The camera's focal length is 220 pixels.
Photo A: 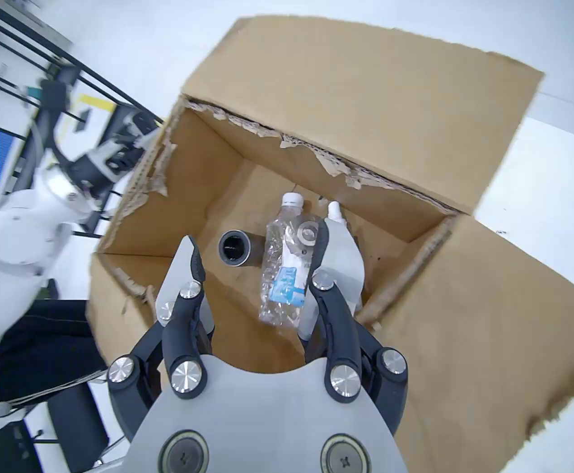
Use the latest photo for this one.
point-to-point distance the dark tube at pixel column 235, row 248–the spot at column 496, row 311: 262 mm
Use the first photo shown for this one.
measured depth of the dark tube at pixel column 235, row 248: 298 mm
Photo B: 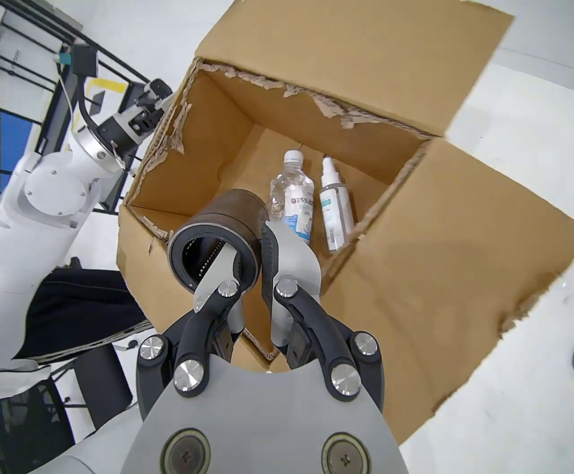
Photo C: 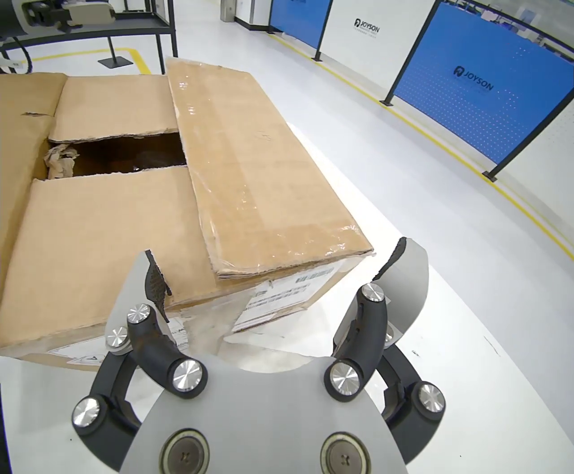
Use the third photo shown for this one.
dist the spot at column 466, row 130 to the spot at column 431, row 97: 519 mm
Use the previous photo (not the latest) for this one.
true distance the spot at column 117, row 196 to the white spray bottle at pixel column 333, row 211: 1417 mm
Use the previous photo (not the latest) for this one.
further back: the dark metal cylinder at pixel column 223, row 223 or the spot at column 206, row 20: The spot at column 206, row 20
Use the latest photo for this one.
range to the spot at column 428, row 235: 1364 mm
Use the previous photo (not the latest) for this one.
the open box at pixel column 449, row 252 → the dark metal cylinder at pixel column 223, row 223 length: 153 mm
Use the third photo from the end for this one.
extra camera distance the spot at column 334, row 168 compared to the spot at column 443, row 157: 37 mm
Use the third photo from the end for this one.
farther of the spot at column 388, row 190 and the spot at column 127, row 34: The spot at column 127, row 34
